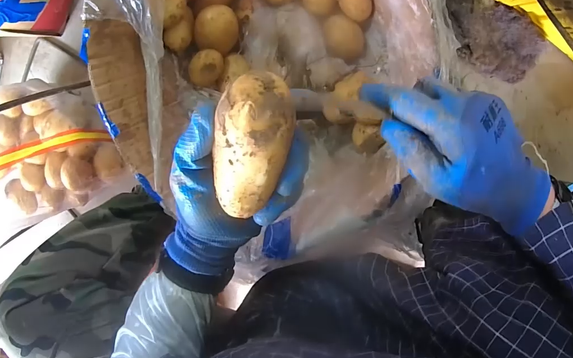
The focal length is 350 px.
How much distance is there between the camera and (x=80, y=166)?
553 mm

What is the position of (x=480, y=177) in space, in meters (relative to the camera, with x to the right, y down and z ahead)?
(0.134, -0.001, 0.213)

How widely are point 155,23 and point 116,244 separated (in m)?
0.292

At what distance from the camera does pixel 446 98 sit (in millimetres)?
220

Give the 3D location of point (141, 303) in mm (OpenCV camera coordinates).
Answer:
(-140, 115, 293)

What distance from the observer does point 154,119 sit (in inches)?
17.22

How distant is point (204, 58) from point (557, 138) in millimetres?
684

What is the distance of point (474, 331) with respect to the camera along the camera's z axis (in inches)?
7.37

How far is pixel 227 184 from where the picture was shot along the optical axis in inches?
9.26

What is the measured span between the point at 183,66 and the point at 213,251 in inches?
15.06

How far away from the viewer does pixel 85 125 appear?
0.548 metres

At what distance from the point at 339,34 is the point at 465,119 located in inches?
14.29

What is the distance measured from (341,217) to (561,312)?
0.250 m

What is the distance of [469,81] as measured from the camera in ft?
1.753

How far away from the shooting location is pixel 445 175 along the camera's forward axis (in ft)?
0.733

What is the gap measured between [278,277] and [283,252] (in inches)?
4.12

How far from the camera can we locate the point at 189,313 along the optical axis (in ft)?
0.961

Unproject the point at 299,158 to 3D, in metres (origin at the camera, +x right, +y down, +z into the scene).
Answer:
(0.009, -0.015, 0.255)
